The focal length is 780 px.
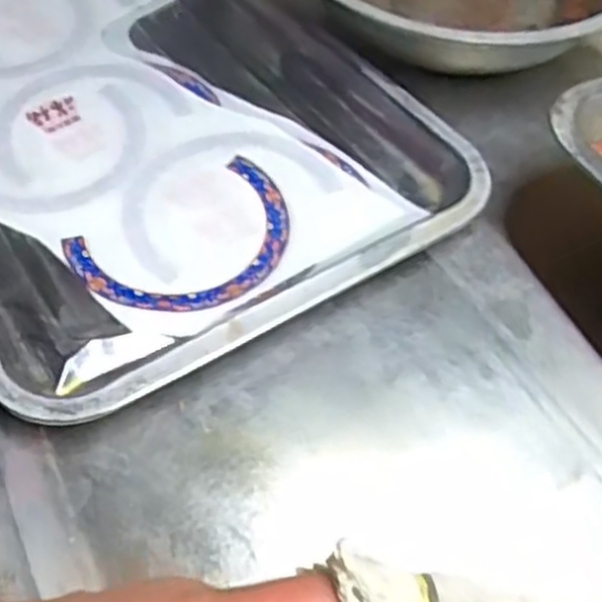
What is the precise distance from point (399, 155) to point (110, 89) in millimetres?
175

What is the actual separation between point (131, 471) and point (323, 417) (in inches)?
3.25

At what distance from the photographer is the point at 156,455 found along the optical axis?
31.7 cm

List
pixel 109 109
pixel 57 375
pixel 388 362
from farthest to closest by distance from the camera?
1. pixel 109 109
2. pixel 388 362
3. pixel 57 375

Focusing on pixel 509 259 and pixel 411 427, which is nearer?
pixel 411 427

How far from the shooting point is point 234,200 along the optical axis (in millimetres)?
404

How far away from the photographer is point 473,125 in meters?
0.454

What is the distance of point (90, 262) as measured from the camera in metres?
0.365

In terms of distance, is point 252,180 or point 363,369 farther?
point 252,180

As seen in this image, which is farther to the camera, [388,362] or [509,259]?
[509,259]

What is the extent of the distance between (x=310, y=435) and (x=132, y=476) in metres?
0.075

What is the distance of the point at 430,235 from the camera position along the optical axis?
1.230 ft

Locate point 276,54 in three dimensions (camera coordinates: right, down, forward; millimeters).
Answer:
(-15, -155, 481)

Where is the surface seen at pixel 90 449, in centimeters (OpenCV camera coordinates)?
(-8.6, 6.0, 31.3)

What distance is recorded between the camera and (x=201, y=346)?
32.6 cm

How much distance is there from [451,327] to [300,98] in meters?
0.167

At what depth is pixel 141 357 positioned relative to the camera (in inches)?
13.11

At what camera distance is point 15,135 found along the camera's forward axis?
0.417m

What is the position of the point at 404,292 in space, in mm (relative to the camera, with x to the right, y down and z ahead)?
(47, -5, 378)

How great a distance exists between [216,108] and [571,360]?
226mm

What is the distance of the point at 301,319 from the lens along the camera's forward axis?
0.362 meters

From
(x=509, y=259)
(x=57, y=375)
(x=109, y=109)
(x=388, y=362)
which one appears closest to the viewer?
(x=57, y=375)

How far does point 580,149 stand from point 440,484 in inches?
6.14
